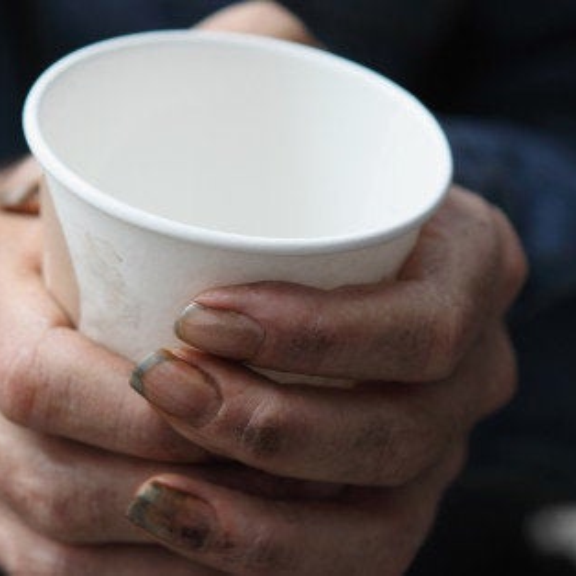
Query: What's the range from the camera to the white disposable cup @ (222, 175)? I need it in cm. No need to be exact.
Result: Roughly 42 centimetres.
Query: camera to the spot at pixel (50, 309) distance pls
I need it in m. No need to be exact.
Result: About 0.38 metres.
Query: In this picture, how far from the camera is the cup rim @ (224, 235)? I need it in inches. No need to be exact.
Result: 13 inches from the camera.
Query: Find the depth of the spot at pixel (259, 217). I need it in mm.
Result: The spot at pixel (259, 217) sits about 425 millimetres away.
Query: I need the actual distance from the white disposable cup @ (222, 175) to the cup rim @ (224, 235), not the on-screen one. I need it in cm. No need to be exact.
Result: Roughly 9 centimetres in a straight line.
